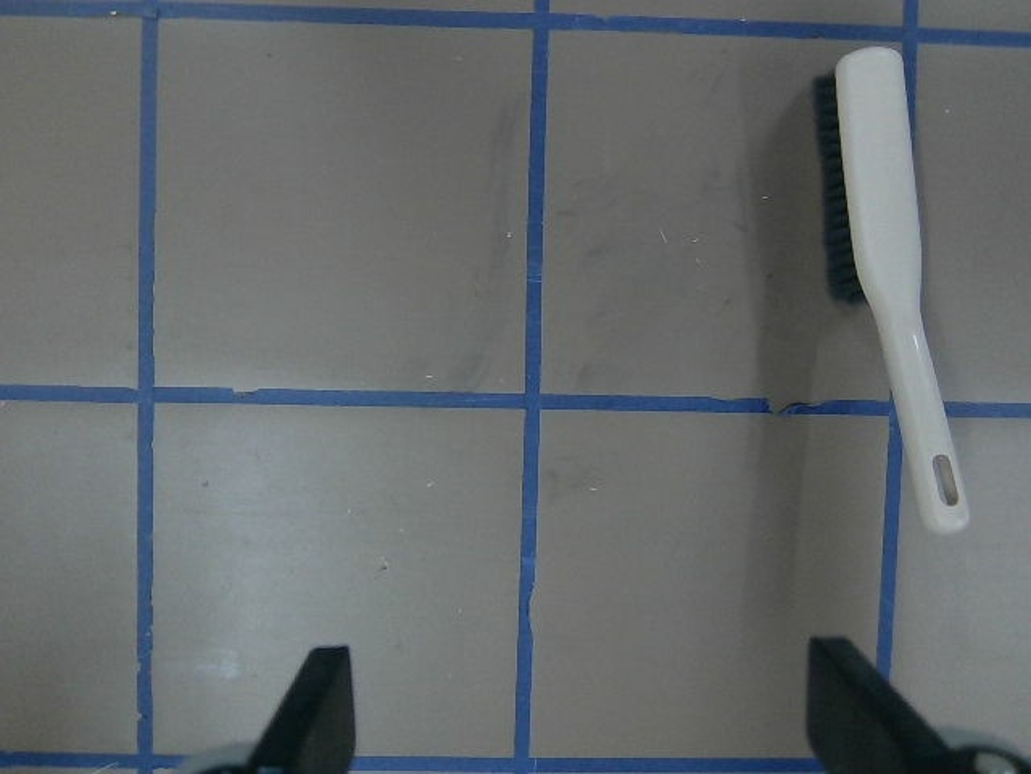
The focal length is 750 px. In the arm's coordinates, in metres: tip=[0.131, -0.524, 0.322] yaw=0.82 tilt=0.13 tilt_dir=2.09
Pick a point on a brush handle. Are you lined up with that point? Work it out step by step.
Brush handle: at (931, 463)
Going straight down, the gripper lands at: (523, 490)
Offset right in the picture ≈ 0.219 m
Offset up in the picture ≈ 0.019 m
Picture right, in the arm's axes = (cos(yaw), sin(yaw)) = (cos(0.82), sin(0.82)) = (0.682, 0.731)
Picture up, in the arm's axes = (-sin(yaw), cos(yaw)) = (-0.731, 0.682)
Move = offset right × picture right + offset up × picture up = 0.219 × (0.682, 0.731) + 0.019 × (-0.731, 0.682) = (0.135, 0.173) m
New position = tip + move = (0.131, -0.524) + (0.135, 0.173) = (0.266, -0.351) m
Distance to move = √(0.135² + 0.173²) = 0.219 m
Lined up (within 0.02 m)? 0.219 ≥ 0.02, so no
